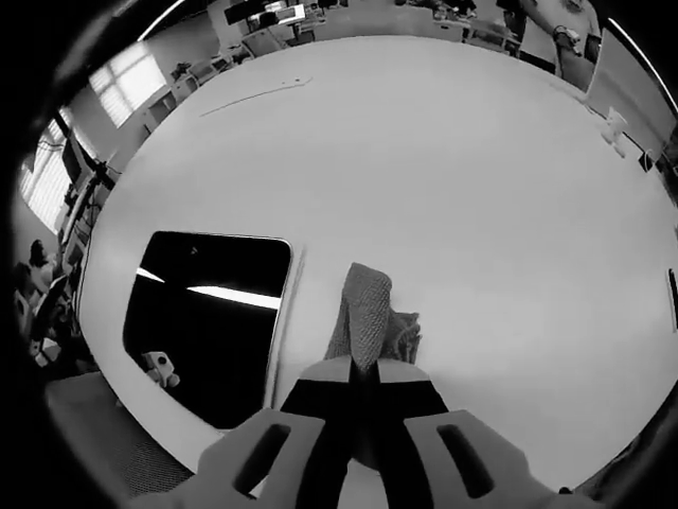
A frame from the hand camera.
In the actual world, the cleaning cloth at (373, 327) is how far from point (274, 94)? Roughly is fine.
approximately 16 inches
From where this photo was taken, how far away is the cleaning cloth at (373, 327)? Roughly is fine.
approximately 4 inches
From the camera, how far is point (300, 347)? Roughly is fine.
approximately 5 inches
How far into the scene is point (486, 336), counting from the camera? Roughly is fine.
approximately 5 inches
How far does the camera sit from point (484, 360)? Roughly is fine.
approximately 4 inches
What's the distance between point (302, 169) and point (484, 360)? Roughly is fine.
approximately 8 inches
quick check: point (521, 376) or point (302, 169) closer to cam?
point (521, 376)
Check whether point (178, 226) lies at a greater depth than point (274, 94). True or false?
false
